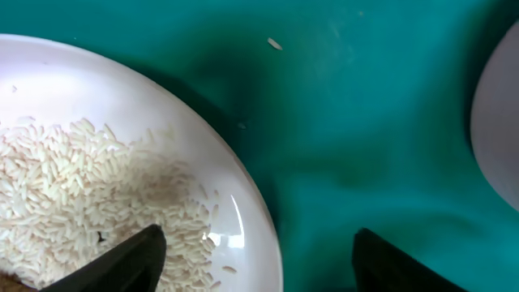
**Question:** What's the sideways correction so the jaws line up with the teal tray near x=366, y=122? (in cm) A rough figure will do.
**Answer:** Right 5 centimetres

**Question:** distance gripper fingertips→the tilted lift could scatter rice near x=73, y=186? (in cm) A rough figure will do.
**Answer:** 8 centimetres

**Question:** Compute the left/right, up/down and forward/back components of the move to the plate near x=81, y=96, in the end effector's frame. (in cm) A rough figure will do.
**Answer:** Left 7 centimetres / up 4 centimetres / forward 3 centimetres

